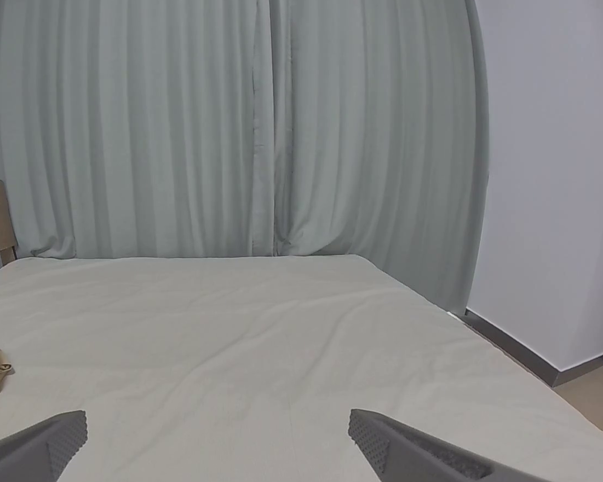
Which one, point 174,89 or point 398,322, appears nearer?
point 398,322

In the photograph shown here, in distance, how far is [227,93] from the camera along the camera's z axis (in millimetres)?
1273

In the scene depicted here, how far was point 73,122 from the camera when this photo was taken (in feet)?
3.504

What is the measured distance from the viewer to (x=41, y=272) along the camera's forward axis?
92.1 centimetres

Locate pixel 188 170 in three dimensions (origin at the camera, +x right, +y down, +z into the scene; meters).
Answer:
(-0.530, -0.352, 1.284)

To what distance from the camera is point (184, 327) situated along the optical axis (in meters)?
0.672

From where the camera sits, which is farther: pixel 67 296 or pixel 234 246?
pixel 234 246

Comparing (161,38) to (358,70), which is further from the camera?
(358,70)

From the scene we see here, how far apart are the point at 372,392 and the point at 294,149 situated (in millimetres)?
1173

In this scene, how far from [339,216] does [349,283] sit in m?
0.460

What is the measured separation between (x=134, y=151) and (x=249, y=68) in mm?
703

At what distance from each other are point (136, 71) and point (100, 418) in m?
1.471

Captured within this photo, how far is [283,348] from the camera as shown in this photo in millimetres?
637

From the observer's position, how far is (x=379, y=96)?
4.647 ft

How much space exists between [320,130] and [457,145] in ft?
2.615

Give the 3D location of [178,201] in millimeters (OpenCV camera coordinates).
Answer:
(-604, -208, 1328)

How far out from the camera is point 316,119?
137.3cm

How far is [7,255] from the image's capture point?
1001mm

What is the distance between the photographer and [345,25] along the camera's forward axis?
4.290 feet

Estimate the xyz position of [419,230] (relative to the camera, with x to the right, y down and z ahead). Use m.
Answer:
(0.664, -0.065, 1.621)

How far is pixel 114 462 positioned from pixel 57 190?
1448 millimetres
